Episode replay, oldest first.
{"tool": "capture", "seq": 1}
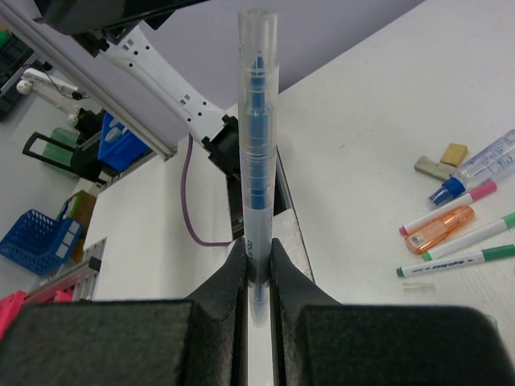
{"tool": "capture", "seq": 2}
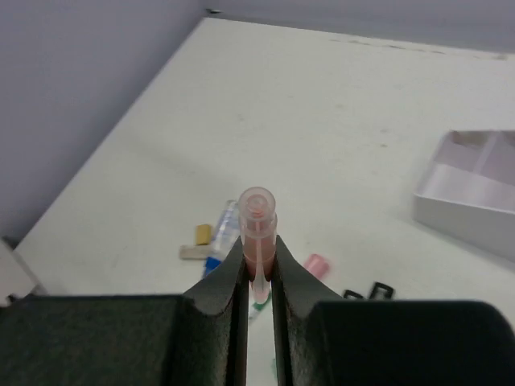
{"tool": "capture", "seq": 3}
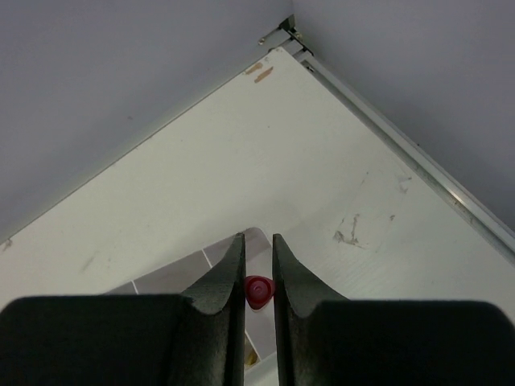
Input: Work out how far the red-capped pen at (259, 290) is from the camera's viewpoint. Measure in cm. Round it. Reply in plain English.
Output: Estimated at 12 cm.
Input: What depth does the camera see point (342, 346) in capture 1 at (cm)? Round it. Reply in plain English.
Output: It's about 3 cm away.
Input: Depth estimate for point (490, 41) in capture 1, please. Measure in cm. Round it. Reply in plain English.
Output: The depth is 50 cm.
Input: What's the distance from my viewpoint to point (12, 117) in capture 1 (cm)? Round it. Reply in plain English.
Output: I'd estimate 252 cm.
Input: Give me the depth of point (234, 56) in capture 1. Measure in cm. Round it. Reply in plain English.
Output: About 72 cm from the camera.
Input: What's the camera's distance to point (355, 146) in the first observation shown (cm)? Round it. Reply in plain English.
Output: Maybe 53 cm.
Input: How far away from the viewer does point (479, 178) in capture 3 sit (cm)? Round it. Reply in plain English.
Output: I'd say 31 cm.
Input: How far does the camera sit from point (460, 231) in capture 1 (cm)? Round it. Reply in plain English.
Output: Around 37 cm.
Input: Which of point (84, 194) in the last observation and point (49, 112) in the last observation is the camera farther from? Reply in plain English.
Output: Farther: point (84, 194) in the last observation
